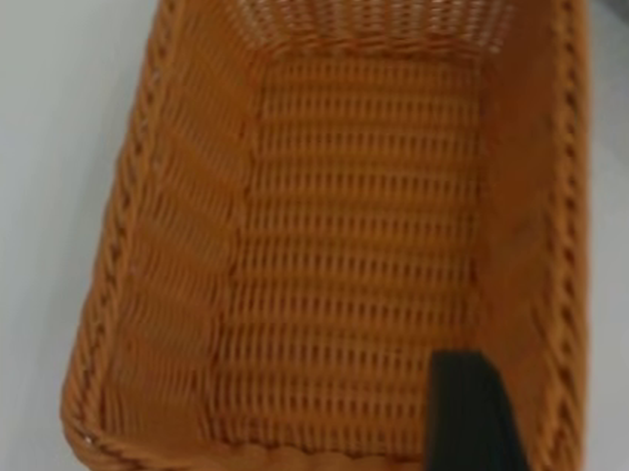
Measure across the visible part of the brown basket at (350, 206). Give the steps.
Physical span ≈ 20.4 cm
Edges: (106, 211), (587, 229)
Span in pixels = √((587 - 106)² + (229 - 211)²) = 481 px
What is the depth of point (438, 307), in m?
0.448
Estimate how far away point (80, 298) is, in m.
0.488
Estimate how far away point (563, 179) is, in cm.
38.1
